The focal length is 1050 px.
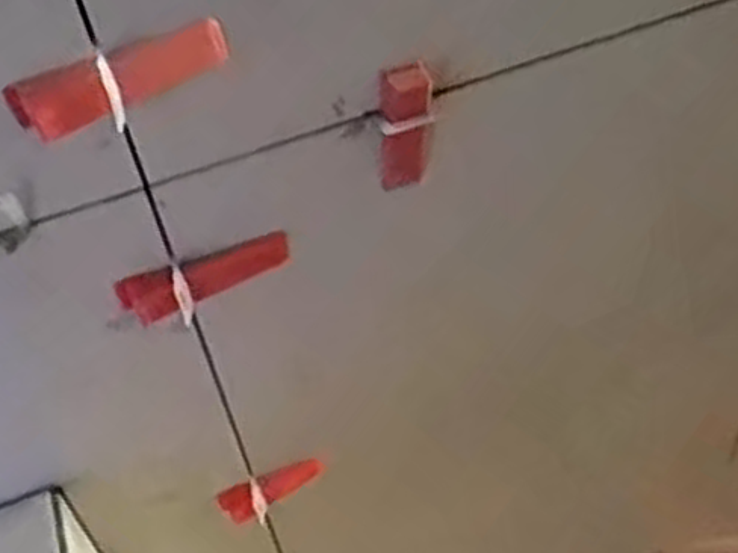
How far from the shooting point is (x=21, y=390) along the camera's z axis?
0.588 m

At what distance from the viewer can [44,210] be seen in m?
0.469

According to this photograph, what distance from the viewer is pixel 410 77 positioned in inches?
19.17

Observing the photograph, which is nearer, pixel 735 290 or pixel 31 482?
pixel 31 482

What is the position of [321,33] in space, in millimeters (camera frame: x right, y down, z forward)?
(-21, -106, 457)

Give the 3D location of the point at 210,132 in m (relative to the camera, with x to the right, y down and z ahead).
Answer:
(-0.071, -0.065, 0.474)

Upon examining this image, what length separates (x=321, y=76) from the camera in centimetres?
47.4

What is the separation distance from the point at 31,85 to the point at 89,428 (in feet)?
0.803

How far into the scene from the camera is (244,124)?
0.479 metres

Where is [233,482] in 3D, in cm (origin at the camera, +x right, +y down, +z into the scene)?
(-8.6, 13.2, 67.2)

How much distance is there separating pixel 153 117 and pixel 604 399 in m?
0.560

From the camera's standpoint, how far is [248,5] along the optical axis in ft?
1.421

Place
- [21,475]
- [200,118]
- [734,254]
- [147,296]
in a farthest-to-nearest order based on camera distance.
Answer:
[734,254] > [21,475] > [147,296] > [200,118]

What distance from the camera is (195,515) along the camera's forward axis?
686 millimetres

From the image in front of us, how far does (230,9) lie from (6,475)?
1.047 ft

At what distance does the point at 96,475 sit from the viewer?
0.620 meters

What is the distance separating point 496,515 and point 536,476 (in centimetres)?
5.0

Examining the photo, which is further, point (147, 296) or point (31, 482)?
point (31, 482)

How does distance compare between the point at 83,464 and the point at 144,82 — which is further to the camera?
the point at 83,464

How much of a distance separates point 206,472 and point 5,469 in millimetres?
118

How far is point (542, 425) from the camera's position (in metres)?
0.908

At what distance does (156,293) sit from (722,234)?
1.651 ft

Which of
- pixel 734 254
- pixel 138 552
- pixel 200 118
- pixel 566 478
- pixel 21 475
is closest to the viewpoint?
pixel 200 118
